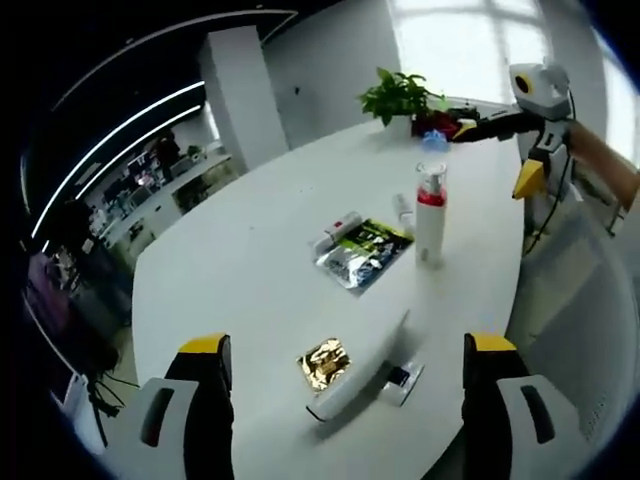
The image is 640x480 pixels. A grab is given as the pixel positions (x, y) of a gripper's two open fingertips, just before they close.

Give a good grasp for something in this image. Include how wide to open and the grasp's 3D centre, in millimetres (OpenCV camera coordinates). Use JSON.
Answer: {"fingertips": [[355, 359], [384, 379]], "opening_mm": 45, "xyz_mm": [33, 143, 217]}

